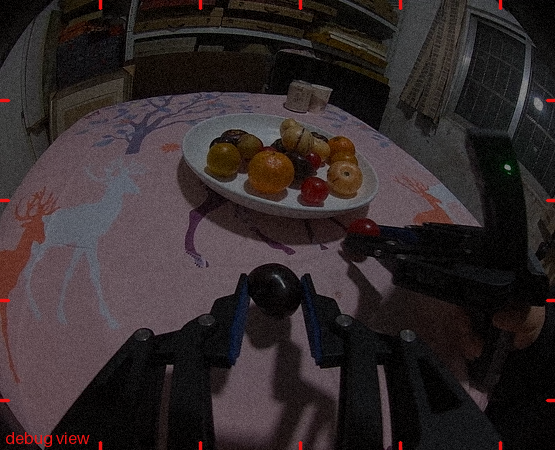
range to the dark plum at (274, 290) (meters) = 0.105
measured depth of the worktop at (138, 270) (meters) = 0.141
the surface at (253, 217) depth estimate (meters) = 0.207
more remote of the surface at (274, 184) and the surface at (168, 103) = surface at (168, 103)
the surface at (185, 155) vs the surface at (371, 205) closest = surface at (185, 155)
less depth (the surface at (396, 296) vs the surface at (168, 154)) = surface at (396, 296)
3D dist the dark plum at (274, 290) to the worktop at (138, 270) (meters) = 0.113
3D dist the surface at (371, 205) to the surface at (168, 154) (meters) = 0.287
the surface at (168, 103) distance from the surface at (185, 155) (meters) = 0.409
